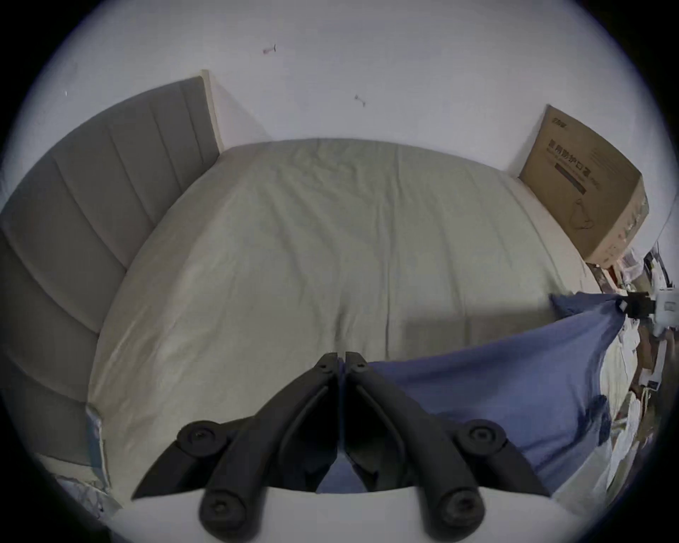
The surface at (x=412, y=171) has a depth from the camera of 524 mm.
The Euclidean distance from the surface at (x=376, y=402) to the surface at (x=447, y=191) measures 568 mm.
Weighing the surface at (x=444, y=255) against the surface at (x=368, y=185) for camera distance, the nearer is the surface at (x=444, y=255).
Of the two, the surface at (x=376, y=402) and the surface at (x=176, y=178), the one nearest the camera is the surface at (x=376, y=402).
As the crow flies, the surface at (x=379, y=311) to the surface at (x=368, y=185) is 324 mm.
